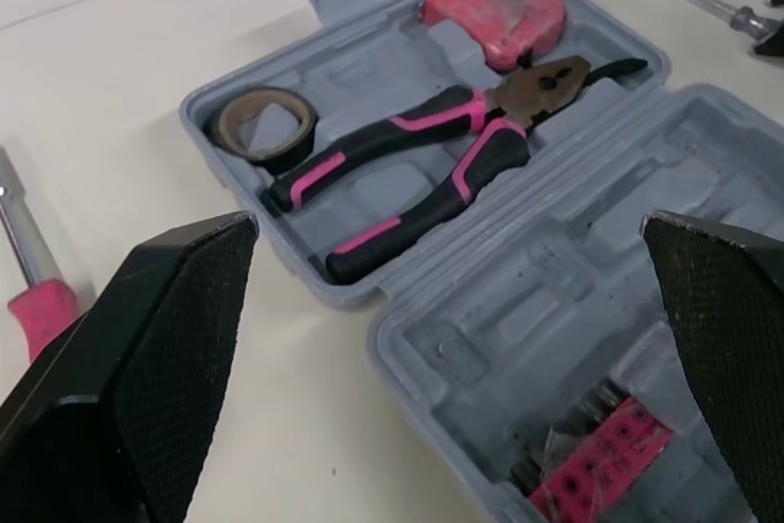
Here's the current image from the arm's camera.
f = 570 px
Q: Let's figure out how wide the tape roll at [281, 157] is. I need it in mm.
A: 44
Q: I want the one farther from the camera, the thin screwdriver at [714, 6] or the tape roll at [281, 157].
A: thin screwdriver
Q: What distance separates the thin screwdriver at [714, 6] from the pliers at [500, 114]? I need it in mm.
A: 166
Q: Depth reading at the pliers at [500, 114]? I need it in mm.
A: 249
